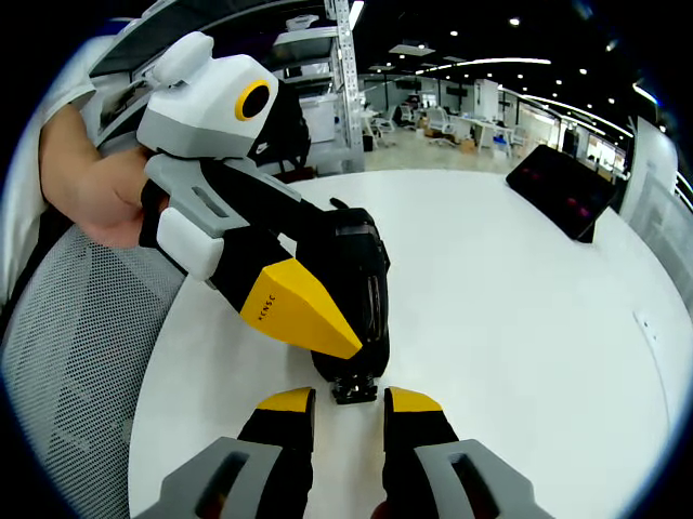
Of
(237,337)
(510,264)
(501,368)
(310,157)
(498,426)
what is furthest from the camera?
(310,157)

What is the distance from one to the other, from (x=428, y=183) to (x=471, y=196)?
3.31 inches

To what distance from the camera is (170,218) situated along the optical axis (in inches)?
2.57

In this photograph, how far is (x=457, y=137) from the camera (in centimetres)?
338.3

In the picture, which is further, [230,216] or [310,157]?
[310,157]

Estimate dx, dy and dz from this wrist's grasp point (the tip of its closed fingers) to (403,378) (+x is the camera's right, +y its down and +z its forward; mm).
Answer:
(31, 7, 12)

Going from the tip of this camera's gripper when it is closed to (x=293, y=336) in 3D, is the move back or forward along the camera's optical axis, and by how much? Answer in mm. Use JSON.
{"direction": "back", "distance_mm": 41}

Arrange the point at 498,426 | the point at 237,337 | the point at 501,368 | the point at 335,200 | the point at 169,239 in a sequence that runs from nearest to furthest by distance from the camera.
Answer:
the point at 169,239, the point at 498,426, the point at 501,368, the point at 237,337, the point at 335,200

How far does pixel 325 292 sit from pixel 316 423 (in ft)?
0.294

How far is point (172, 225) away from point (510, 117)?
18.801 feet

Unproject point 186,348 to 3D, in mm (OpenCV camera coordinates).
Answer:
(-148, 67, 163)

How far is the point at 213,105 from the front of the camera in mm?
67

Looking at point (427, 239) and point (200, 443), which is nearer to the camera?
point (200, 443)

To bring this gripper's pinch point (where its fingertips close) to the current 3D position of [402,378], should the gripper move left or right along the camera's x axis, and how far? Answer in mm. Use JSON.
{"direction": "right", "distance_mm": 31}

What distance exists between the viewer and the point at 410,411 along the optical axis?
3.14 inches

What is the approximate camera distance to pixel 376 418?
120 millimetres

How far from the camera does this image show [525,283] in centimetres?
18.2

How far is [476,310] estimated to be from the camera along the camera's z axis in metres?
0.169

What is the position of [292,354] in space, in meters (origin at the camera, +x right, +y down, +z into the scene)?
(-0.042, 0.058, 0.159)

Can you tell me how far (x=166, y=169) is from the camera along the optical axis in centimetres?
7.1

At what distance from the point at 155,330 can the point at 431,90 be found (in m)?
5.857

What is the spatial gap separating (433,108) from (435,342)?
5.081m

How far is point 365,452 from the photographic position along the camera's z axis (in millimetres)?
104

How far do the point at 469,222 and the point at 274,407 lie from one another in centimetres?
29.5

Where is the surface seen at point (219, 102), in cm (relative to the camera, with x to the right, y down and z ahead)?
(-5.8, -7.7, 6.8)

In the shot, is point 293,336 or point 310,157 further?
point 310,157

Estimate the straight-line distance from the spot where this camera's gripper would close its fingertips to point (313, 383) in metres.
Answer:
0.034
